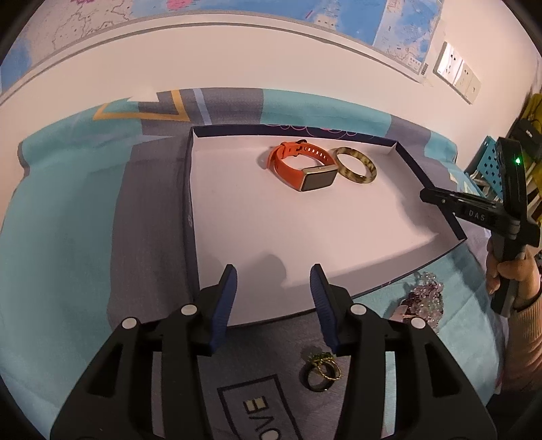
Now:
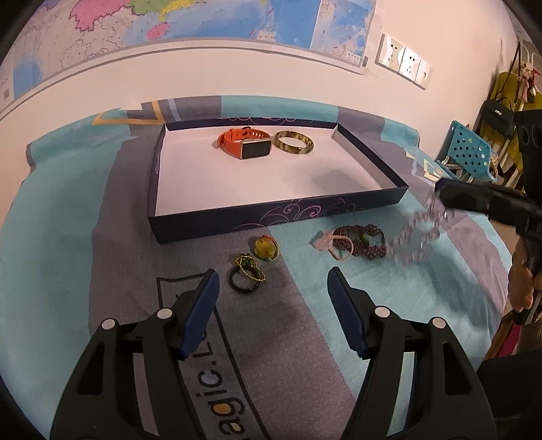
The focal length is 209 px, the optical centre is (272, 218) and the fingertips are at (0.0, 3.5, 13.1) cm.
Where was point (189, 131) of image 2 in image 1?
[226, 139]
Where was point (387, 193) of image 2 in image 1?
[453, 251]
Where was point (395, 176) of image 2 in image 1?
[456, 224]
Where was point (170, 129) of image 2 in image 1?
[199, 134]
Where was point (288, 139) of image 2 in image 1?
[347, 160]
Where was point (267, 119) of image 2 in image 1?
[325, 131]
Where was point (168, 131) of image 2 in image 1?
[197, 138]
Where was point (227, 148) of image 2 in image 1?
[280, 172]
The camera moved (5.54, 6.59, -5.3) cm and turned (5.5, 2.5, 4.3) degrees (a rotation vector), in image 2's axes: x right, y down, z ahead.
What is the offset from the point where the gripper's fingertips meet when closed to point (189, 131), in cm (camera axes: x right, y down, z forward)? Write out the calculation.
Match in image 1: (226, 139)
Lens distortion: too large to triangulate
Depth ≈ 26.4 cm
Right of the camera ≈ -11.9 cm
Down from the camera ≈ -12.5 cm
From the fingertips = (right, down, depth) - fingertips = (-11.9, -12.5, 26.4) - (0.0, 3.5, 13.1) = (-11.9, -16.0, 13.3) cm
Between the fingers? no
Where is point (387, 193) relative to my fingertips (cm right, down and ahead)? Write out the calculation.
Match in image 1: (453, 251)
Lens distortion: too large to triangulate
Depth ≈ 22.3 cm
Right of the camera ≈ 13.7 cm
Down from the camera ≈ -3.0 cm
From the fingertips = (right, down, depth) - fingertips = (13.7, -3.0, 22.3) - (0.0, 3.5, 13.1) = (13.7, -6.5, 9.2) cm
Between the fingers? no
